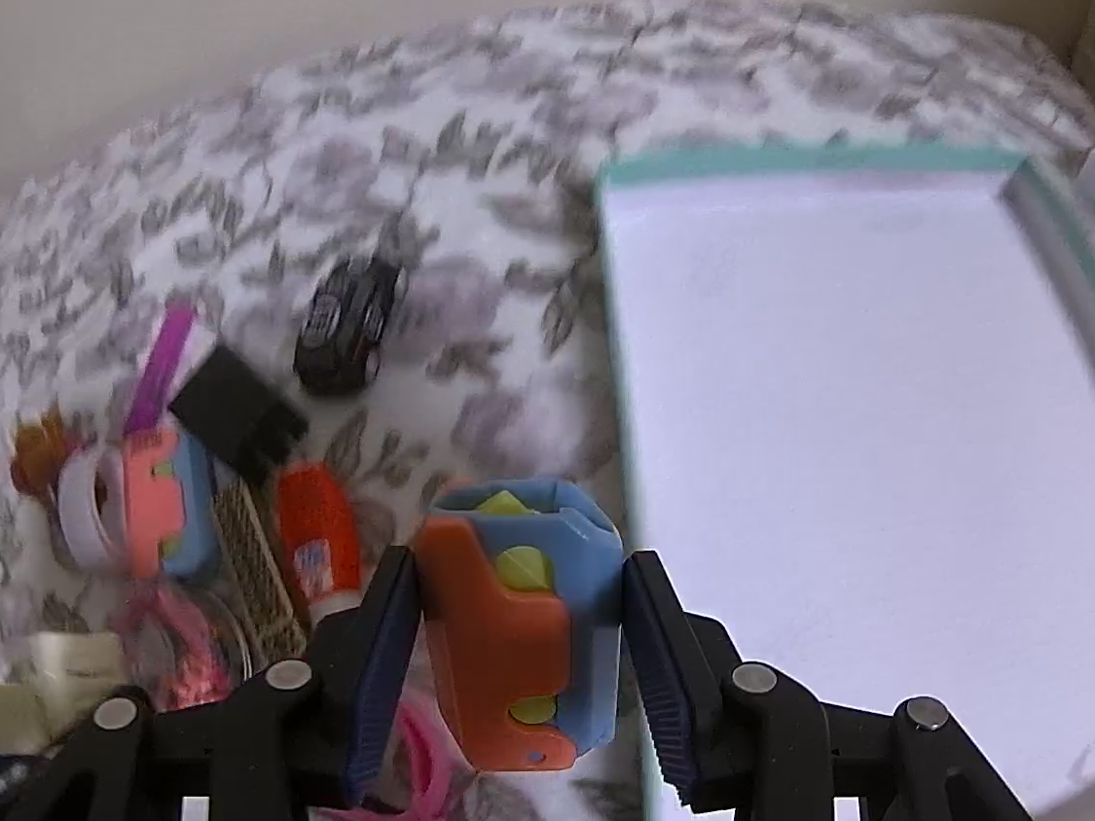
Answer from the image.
Input: If depth keying removed only the more distant of the orange-and-blue toy at (516,561) and the black toy car at (354,303), would the black toy car at (354,303) disappear from the picture?
Output: yes
Input: If the arm drove the camera straight at either of the black toy car at (354,303) or the orange-and-blue toy at (516,561) at the same speed, which would leave less time to stop before impact?
Output: the orange-and-blue toy
